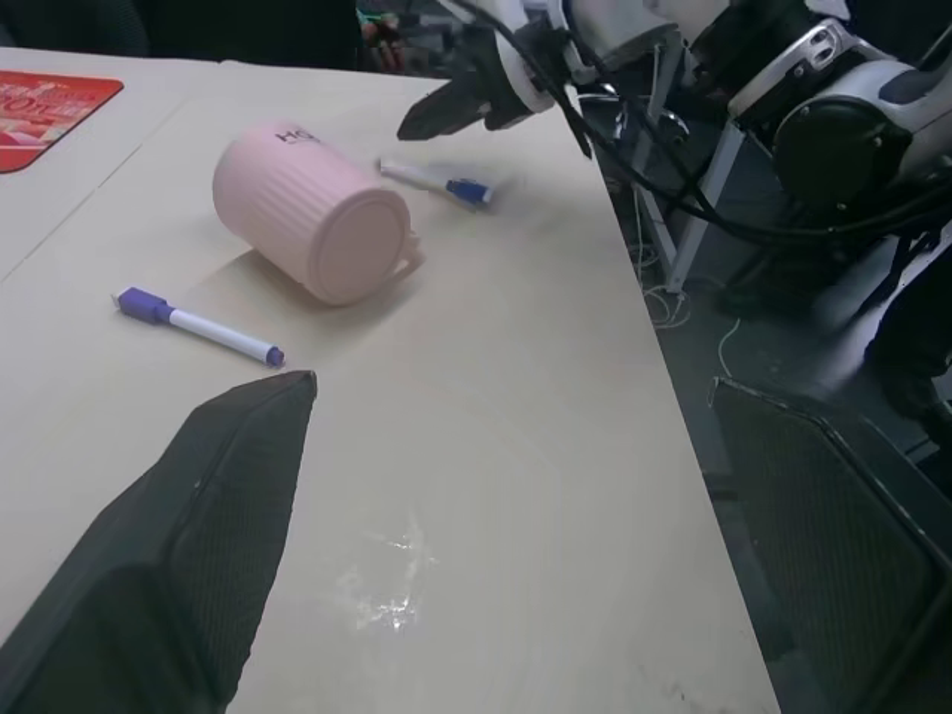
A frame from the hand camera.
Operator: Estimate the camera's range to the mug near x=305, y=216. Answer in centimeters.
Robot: 29.9
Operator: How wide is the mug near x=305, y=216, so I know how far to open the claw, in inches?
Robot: 2.8
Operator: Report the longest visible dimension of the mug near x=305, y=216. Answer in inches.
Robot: 4.6
